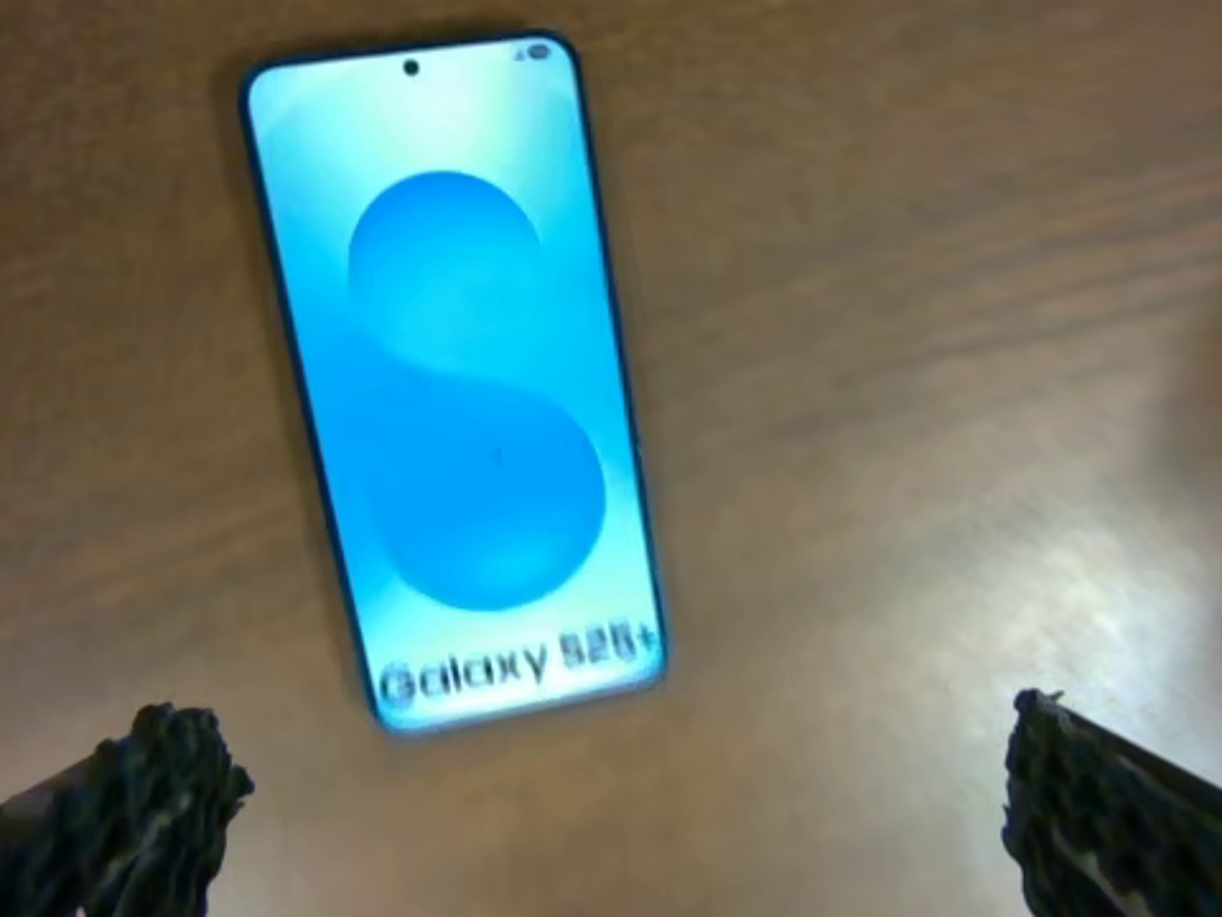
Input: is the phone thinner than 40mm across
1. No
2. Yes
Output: 1
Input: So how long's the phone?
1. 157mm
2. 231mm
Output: 1
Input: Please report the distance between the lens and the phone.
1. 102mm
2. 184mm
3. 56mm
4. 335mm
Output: 2
